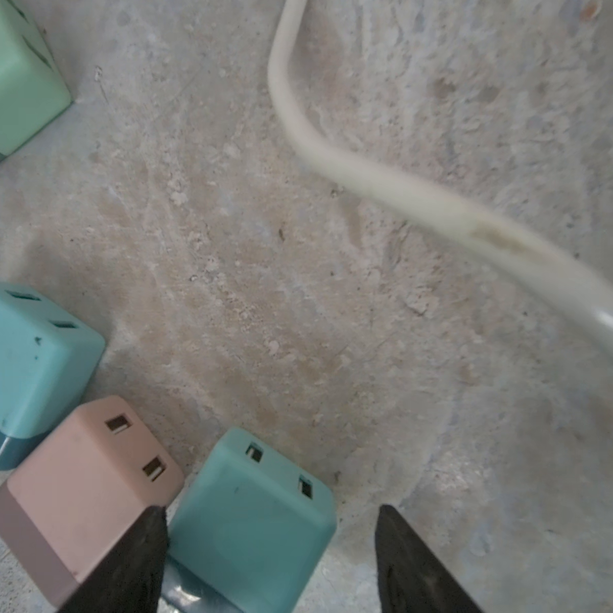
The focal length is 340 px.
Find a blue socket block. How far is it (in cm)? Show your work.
Pixel: (251, 531)
Edge pixels: (190, 487), (316, 565)
Size in the image = √((316 - 190)² + (565 - 487)²) = 148 px
Physical size ≈ 4.1 cm
Depth = focal length · physical size / size in the image = 340 · 4.1 / 148 = 9.4 cm
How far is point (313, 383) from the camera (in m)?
0.116
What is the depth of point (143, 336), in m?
0.125
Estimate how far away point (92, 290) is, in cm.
12.8
